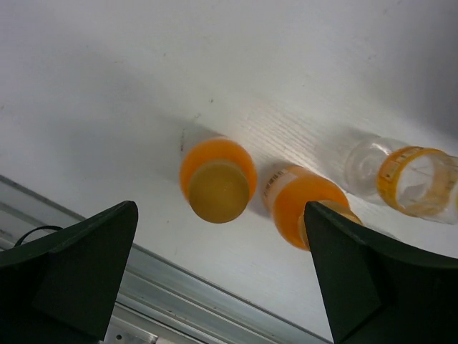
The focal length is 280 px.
Looking at this frame, how far are the fingertips from the orange bottle at pixel (x=295, y=185)?
[A] 0.097 metres
[B] 0.172 metres

A

